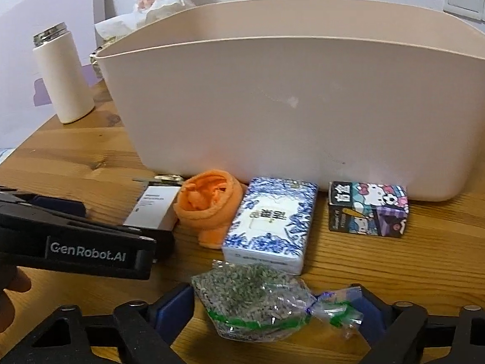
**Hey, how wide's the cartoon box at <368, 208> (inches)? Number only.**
1.3

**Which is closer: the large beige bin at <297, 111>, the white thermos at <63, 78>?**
large beige bin

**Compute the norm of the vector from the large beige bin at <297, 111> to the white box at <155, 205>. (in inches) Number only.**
4.7

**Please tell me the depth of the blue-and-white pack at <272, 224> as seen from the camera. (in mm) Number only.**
184

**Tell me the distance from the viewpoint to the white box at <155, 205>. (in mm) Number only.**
214

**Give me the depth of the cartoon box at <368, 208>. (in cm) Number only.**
18.7

